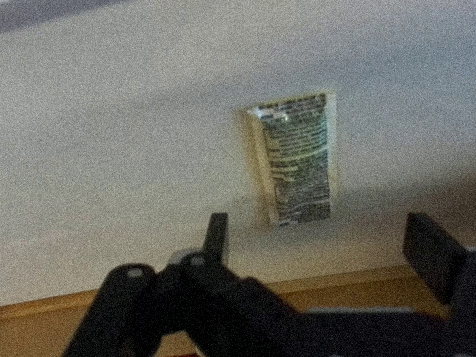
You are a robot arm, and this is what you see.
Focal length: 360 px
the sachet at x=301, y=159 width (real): 36 mm
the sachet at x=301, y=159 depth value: 167 mm
